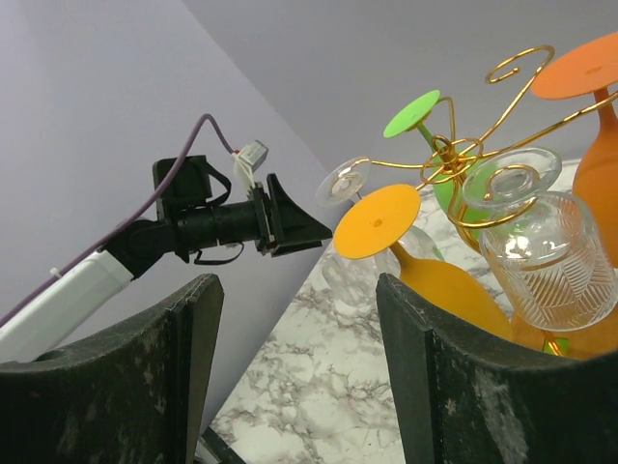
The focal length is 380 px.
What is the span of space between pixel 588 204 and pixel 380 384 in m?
0.425

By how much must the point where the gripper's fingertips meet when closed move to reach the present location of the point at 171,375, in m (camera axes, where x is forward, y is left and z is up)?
(-0.052, 0.030, -0.017)

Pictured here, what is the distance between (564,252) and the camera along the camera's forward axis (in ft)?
0.735

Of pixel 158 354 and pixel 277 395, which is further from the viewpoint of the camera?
pixel 277 395

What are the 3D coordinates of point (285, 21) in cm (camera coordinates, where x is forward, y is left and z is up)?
(77.4, 5.5, 43.9)

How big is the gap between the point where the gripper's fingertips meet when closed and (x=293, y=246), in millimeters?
406

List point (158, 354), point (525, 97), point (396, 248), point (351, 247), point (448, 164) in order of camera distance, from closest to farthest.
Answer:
1. point (158, 354)
2. point (351, 247)
3. point (396, 248)
4. point (448, 164)
5. point (525, 97)

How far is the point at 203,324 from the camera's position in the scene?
12.4 centimetres

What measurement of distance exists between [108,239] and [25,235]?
357mm

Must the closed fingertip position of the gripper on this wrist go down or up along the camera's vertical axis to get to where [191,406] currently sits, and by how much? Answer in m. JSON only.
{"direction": "down", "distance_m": 0.032}

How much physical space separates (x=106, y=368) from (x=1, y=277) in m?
0.774

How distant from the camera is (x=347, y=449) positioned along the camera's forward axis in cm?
56.6

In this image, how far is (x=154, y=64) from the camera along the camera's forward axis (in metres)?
0.826

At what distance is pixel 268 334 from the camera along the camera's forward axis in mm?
969

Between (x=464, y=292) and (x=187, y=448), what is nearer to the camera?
(x=187, y=448)

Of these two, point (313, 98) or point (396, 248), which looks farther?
point (313, 98)

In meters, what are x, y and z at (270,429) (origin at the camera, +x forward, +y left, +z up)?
(0.697, 0.076, -0.361)

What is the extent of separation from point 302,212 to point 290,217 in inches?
0.81

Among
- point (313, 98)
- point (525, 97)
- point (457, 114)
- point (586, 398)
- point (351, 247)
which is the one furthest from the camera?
point (313, 98)

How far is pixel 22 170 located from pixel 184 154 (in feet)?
1.389

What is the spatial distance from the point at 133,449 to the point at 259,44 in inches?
36.32

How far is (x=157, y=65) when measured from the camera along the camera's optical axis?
832 mm

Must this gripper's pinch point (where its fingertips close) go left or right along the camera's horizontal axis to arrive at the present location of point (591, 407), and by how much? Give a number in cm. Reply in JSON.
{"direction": "right", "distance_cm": 3.5}

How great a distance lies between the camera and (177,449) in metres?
0.100

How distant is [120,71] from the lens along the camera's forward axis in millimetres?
784

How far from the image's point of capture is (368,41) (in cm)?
71.4

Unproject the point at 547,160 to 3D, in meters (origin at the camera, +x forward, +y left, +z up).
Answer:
(0.218, -0.137, 0.043)
